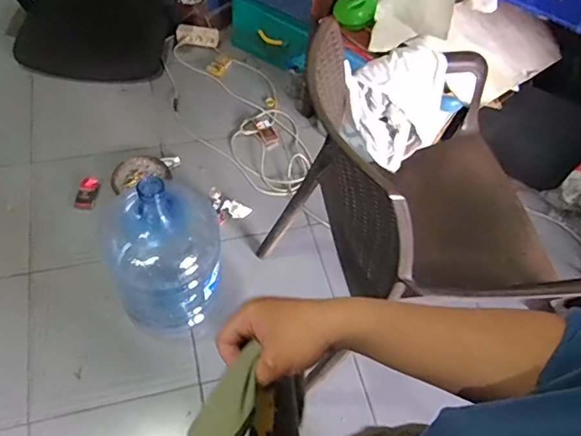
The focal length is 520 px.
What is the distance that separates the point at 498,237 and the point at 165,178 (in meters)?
0.976

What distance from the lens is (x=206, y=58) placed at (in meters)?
2.104

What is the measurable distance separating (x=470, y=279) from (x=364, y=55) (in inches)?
29.16

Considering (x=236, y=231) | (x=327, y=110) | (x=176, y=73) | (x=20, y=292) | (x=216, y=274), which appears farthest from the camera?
(x=176, y=73)

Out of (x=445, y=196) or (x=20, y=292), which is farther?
(x=20, y=292)

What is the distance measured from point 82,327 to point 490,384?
1211mm

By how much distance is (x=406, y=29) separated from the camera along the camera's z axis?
1379 mm

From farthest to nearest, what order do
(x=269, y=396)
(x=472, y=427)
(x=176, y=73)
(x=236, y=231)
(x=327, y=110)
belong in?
(x=176, y=73) → (x=236, y=231) → (x=327, y=110) → (x=269, y=396) → (x=472, y=427)

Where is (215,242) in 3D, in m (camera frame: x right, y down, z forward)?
(-0.194, 0.064, 1.337)

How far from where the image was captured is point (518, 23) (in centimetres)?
150.0

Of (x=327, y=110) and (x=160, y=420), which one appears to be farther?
(x=160, y=420)

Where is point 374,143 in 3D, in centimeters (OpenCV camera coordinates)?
(18.0, -16.0, 111.4)

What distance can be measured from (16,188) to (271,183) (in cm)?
87.3

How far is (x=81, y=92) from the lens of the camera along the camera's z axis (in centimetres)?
196.6

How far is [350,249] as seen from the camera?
3.486ft

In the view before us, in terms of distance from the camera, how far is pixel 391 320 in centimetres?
40.4

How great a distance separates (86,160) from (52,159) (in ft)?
0.494

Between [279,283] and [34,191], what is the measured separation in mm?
888

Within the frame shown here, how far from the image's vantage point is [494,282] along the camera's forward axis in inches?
43.90

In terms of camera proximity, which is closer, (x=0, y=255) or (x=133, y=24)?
(x=0, y=255)

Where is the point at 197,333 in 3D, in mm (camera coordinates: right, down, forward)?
(-255, 316, 1422)

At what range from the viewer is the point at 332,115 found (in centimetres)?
108.2

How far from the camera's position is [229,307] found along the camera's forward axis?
1442mm
